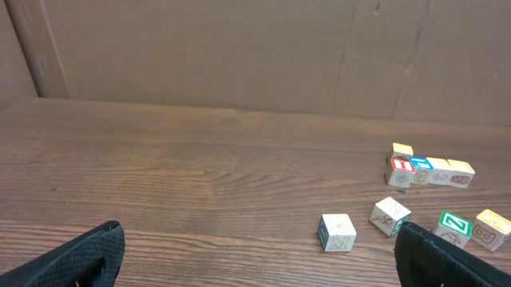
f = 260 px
<question>If the fingers spread to 8 centimetres, is the whitish block located at x=336, y=229 narrow enough for them?</question>
<answer>Yes.</answer>
<question>Moving the teal-sided cube located at x=453, y=228 toward the whitish block located at x=336, y=229: is that a move to the left or to the right in this view?</question>
<answer>Left.</answer>
